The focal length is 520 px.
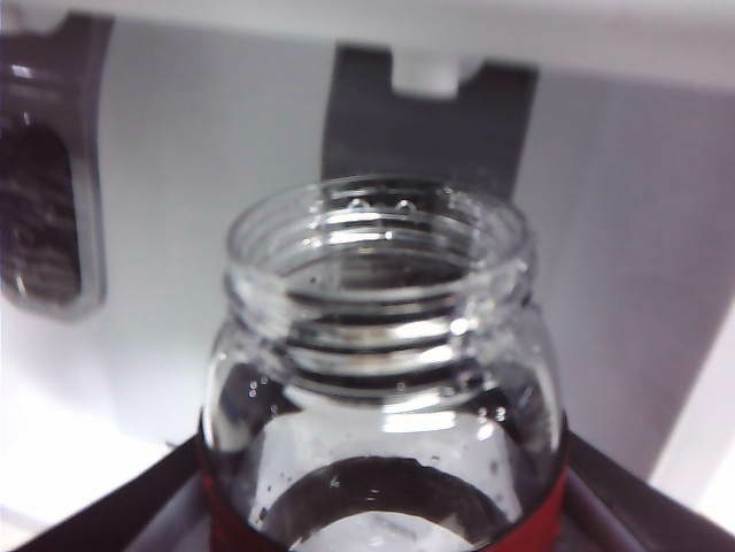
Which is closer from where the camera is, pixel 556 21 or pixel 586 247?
pixel 556 21

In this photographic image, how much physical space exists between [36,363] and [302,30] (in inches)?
8.35

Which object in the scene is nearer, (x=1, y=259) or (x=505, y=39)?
(x=505, y=39)

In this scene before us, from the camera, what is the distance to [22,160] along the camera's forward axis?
0.470 feet

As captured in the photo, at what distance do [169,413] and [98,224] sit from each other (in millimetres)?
136

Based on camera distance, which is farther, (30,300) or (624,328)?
(30,300)

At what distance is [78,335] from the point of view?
23.9cm

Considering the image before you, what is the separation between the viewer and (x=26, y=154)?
0.14m

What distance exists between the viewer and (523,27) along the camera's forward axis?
0.266 ft

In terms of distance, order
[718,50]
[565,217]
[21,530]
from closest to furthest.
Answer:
[718,50]
[565,217]
[21,530]

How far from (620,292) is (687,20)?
6.6 centimetres

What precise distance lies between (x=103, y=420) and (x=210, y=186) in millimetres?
176

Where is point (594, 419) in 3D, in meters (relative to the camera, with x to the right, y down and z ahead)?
(0.060, 0.039, 0.142)

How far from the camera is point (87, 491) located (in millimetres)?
254

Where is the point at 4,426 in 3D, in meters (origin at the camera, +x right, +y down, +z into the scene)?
(-0.164, 0.067, 0.231)

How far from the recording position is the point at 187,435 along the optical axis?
0.860 ft

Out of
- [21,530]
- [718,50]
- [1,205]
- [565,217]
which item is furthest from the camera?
[21,530]

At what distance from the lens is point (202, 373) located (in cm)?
23.1

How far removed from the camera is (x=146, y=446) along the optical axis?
276mm

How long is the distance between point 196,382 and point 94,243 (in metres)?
0.10

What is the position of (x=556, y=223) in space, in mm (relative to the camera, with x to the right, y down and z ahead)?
(44, -12, 126)

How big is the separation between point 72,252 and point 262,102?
0.240 feet

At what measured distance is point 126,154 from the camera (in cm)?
15.2
